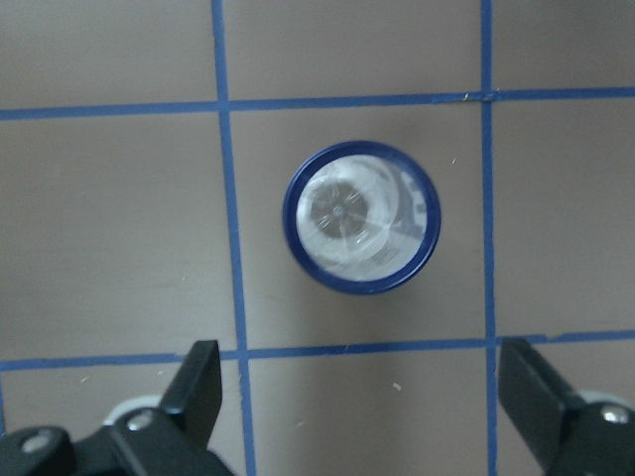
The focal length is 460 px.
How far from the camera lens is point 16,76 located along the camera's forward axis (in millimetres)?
418

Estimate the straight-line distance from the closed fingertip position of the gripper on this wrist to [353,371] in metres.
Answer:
0.304

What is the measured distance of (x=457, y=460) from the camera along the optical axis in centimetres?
45.9

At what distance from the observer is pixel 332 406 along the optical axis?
0.451 metres

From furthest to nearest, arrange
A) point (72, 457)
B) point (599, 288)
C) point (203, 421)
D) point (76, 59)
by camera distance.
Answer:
1. point (599, 288)
2. point (76, 59)
3. point (203, 421)
4. point (72, 457)

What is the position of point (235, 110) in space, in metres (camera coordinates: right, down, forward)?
(-0.082, -0.115, 0.425)

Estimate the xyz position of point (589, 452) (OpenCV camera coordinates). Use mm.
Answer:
(48, 39, 83)

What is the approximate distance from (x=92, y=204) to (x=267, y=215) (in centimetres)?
16.2

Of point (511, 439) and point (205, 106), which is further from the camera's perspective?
point (511, 439)

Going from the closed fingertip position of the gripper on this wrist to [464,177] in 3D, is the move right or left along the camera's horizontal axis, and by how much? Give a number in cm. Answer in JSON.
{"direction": "right", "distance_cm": 11.9}

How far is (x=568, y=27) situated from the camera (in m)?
0.425

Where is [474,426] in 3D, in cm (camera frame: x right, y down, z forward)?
(14.7, 18.8, 45.6)

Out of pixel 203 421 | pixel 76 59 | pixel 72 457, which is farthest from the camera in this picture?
pixel 76 59

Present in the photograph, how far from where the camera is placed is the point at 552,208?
17.28 inches

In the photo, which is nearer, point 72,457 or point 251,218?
point 72,457

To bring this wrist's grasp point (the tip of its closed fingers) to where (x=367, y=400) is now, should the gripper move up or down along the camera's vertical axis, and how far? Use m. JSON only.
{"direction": "down", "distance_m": 0.121}

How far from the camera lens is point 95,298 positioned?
1.436ft

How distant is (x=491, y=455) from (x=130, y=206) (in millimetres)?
425

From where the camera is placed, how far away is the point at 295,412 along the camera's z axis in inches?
17.76

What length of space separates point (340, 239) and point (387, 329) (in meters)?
0.098

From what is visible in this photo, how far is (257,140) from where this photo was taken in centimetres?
42.8

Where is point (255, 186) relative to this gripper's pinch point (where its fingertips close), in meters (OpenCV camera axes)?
(-0.077, -0.085, 0.272)

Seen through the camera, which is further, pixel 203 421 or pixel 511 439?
pixel 511 439

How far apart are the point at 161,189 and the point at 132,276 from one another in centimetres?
8.6

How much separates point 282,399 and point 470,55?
1.212 ft

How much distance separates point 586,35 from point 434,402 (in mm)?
374

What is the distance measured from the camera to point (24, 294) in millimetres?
436
